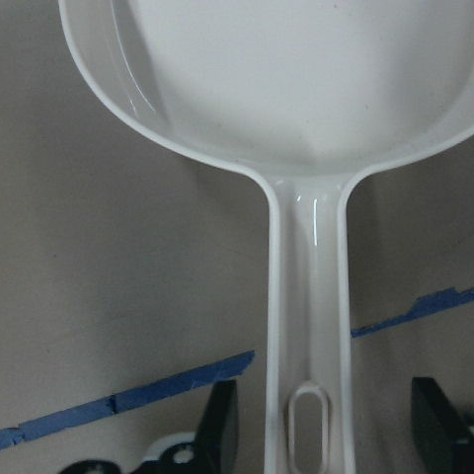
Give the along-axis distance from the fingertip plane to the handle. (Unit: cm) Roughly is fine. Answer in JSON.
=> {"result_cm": 2}
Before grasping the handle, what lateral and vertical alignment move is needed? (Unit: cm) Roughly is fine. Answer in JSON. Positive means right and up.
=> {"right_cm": 0, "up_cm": 3}
